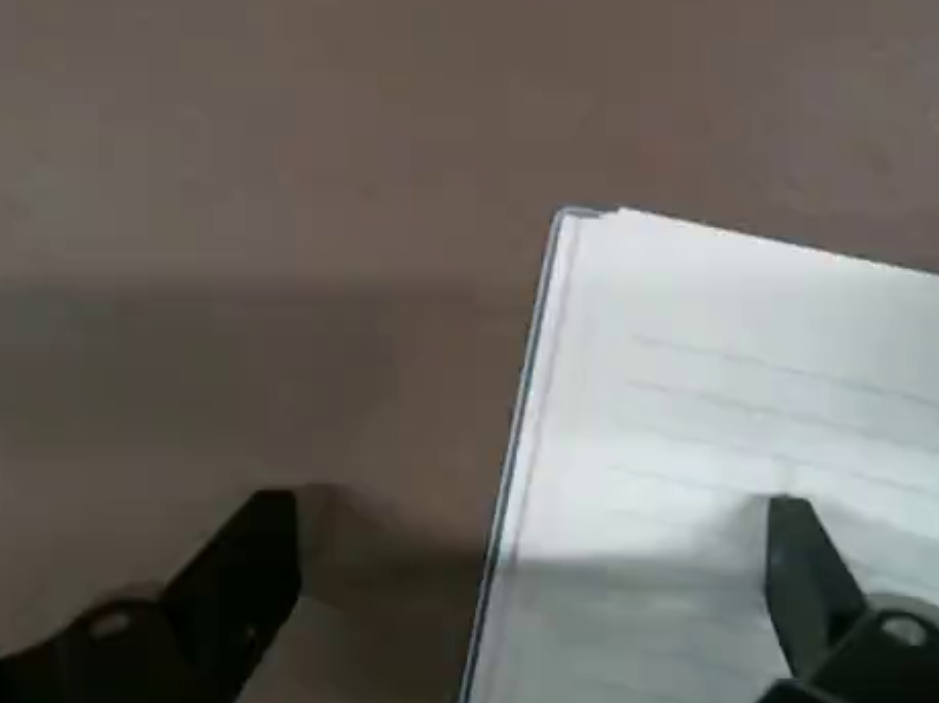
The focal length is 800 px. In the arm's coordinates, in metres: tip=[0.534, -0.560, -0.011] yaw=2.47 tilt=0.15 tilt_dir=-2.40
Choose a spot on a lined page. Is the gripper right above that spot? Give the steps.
Lined page: pixel (884, 400)
Where the gripper would land: (535, 504)
Error right in the image ≈ 0.063 m
Error up in the image ≈ 0.022 m
Image right, in the arm's axes = (cos(yaw), sin(yaw)) = (cos(2.47), sin(2.47)) = (-0.783, 0.622)
Image up, in the arm's axes = (-sin(yaw), cos(yaw)) = (-0.622, -0.783)
Move = error right × image right + error up × image up = 0.063 × (-0.783, 0.622) + 0.022 × (-0.622, -0.783) = (-0.063, 0.022) m
Goal = tip + move = (0.534, -0.560) + (-0.063, 0.022) = (0.471, -0.538) m
Distance to move = √((-0.063)² + 0.022²) = 0.067 m
Lined up (within 0.02 m)? 0.067 ≥ 0.02, so no
